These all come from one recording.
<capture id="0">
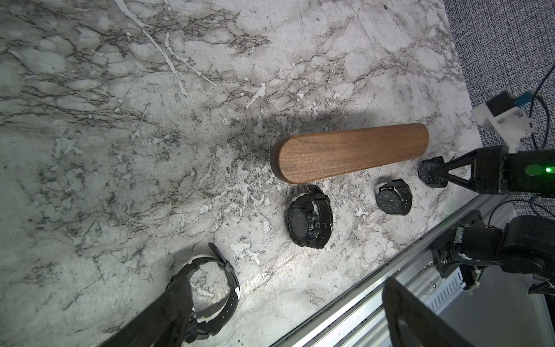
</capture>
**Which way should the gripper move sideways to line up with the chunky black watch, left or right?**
Right

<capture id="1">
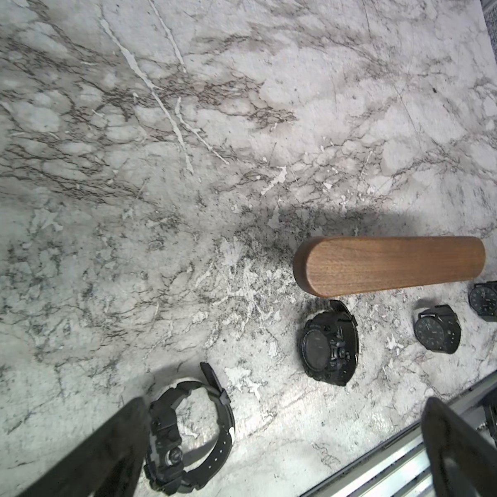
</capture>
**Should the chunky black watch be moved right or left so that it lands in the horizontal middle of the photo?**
Left

